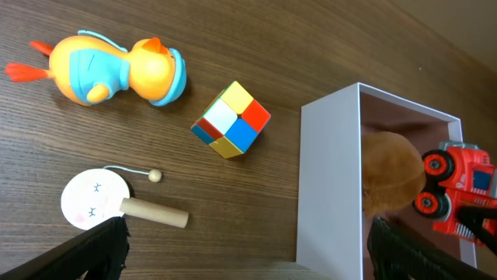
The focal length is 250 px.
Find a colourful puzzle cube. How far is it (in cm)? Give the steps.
Location: (231, 123)
Endpoints: (211, 147), (253, 98)
Size in pixels = sqrt((253 - 211)^2 + (147 - 98)^2) = 65 px
True size: about 6.5 cm
Depth = focal length * true size / size in pixels = 250 * 6.5 / 65 = 25.0 cm
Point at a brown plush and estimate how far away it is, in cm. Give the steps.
Location: (394, 178)
Endpoints: (392, 133), (394, 210)
Size in pixels = sqrt((394 - 392)^2 + (210 - 133)^2) = 77 px
True size: about 8.7 cm
Depth = focal length * true size / size in pixels = 250 * 8.7 / 77 = 28.2 cm
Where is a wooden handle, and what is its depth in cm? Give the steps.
Location: (135, 207)
Endpoints: (121, 204), (187, 220)
Size in pixels = sqrt((187 - 121)^2 + (220 - 204)^2) = 68 px
True size: about 5.8 cm
Depth = focal length * true size / size in pixels = 250 * 5.8 / 68 = 21.3 cm
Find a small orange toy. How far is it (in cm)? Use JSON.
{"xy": [94, 70], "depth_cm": 18.6}
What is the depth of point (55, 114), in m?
0.214
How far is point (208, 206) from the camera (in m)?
0.258
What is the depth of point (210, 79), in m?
0.283
